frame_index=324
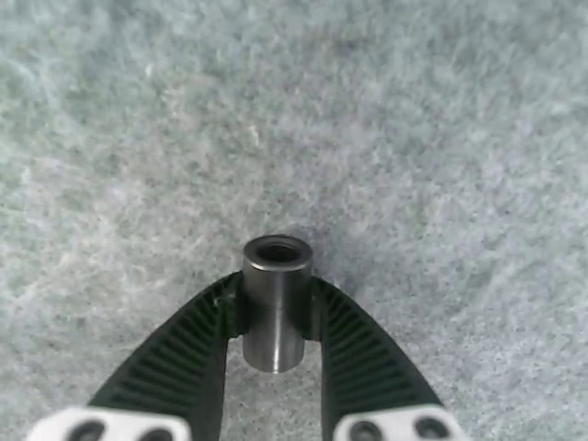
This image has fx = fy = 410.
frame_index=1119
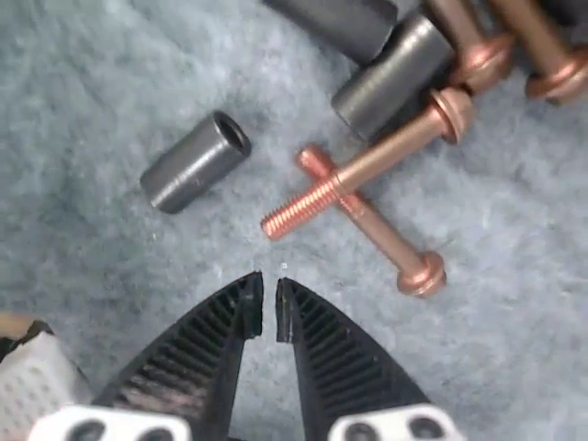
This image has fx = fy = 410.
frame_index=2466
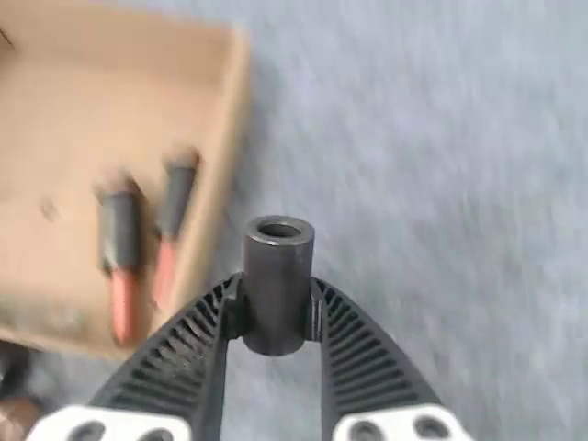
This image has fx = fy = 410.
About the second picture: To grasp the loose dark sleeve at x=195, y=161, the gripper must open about 1.7 cm.
